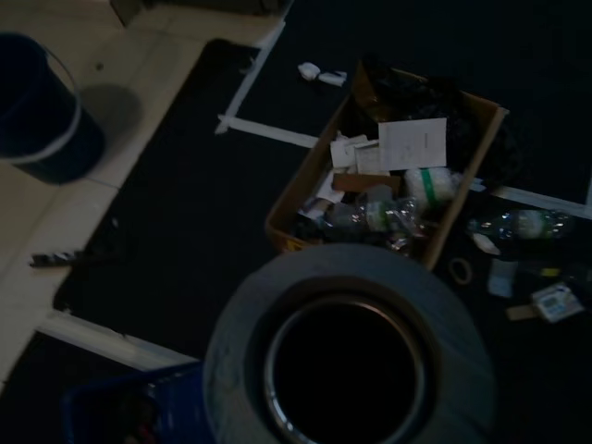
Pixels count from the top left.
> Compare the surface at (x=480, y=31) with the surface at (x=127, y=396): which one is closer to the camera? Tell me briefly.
The nearer one is the surface at (x=127, y=396).
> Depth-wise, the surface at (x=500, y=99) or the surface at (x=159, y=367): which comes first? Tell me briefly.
The surface at (x=159, y=367) is nearer.
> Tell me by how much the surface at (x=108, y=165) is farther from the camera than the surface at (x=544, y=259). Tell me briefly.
22.0 cm, approximately.
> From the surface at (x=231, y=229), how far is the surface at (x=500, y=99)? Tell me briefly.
Around 66.4 cm.
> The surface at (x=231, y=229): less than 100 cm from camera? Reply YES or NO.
YES
